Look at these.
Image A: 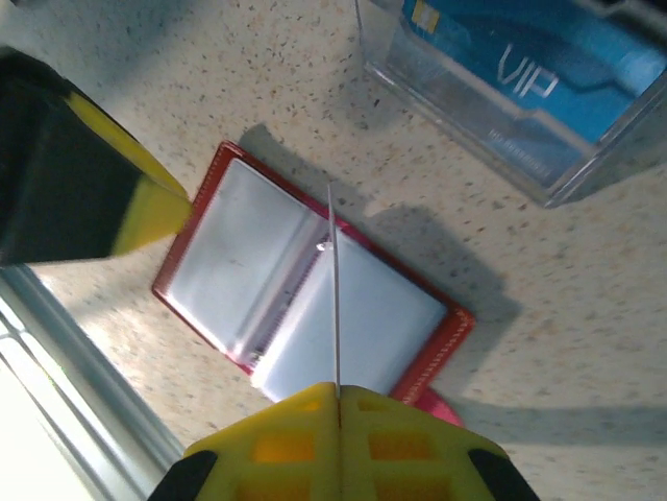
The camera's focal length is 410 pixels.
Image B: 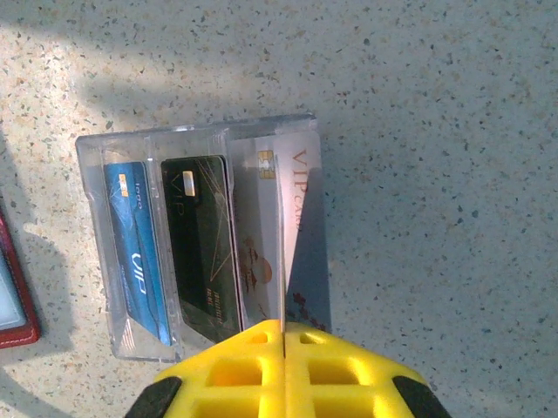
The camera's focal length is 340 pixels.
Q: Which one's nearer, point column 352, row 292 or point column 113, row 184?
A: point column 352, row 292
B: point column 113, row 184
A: B
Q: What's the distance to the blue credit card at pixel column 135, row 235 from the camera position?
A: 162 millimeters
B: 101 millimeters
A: A
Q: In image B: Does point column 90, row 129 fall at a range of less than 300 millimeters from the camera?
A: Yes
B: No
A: A
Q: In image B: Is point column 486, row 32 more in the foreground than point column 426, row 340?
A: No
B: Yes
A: B
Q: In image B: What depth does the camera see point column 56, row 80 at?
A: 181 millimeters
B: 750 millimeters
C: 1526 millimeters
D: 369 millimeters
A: A
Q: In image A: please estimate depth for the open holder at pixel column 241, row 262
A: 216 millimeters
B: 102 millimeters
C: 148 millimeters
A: A
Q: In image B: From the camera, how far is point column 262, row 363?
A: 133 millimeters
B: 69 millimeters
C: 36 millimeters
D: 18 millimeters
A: B
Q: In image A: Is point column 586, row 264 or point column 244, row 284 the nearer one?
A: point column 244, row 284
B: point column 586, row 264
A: B
